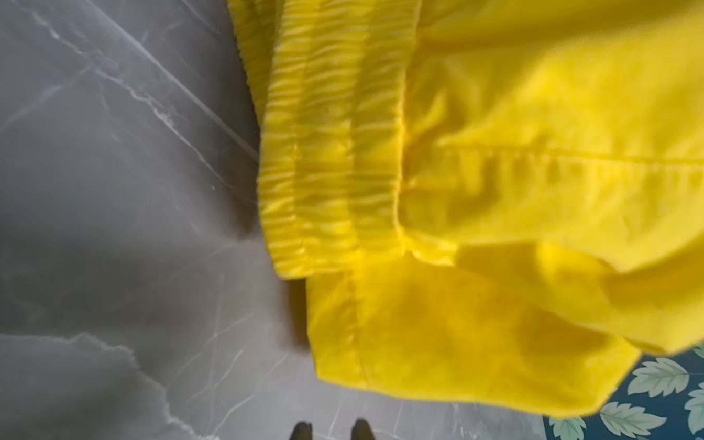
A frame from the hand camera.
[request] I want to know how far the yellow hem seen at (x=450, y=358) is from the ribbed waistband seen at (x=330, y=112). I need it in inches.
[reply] 3.6 inches
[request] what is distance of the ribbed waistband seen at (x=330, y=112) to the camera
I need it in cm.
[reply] 10.5 centimeters
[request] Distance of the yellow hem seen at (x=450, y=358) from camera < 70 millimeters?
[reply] nope
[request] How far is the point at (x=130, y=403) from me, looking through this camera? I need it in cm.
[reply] 9.8 centimeters
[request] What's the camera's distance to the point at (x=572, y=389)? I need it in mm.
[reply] 121 millimeters
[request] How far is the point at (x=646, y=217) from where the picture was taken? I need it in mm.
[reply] 94 millimeters
